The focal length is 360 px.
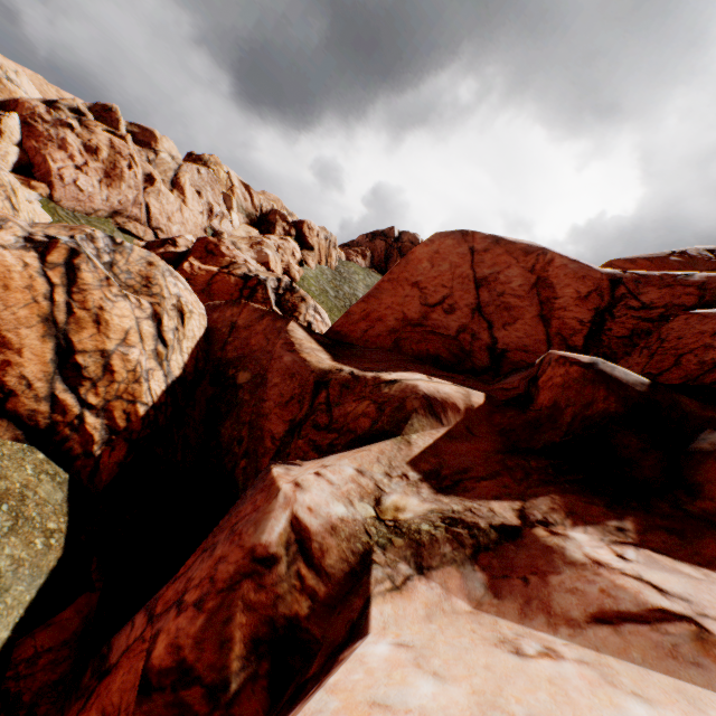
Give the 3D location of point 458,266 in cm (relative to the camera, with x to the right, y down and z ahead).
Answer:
(648, -590, 2316)

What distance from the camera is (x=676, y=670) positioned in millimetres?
4320

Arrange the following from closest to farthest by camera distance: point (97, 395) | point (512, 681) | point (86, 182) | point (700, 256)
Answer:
point (512, 681)
point (97, 395)
point (86, 182)
point (700, 256)

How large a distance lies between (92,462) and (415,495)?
1065cm

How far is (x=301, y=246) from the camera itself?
53.5 meters

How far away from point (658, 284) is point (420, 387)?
14.3 metres

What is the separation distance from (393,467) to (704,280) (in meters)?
17.5

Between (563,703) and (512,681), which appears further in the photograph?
(512,681)

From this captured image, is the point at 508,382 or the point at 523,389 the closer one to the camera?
the point at 523,389

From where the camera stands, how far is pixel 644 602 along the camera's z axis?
202 inches

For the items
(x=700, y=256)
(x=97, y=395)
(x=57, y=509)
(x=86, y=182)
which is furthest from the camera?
(x=700, y=256)

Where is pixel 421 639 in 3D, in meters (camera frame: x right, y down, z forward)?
(0.88, 3.92, 4.99)

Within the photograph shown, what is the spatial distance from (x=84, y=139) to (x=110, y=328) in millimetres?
19509

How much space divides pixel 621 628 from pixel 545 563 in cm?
141

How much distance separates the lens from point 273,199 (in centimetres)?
5494

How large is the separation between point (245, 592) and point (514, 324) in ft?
61.4

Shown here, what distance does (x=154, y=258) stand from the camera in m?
16.2

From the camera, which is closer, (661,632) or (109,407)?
(661,632)

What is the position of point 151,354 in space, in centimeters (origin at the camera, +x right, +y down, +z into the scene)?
(-831, -16, 1441)

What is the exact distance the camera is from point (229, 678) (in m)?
5.29

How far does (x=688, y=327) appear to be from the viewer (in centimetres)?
1289

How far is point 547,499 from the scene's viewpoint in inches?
313

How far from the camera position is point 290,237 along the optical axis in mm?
51406
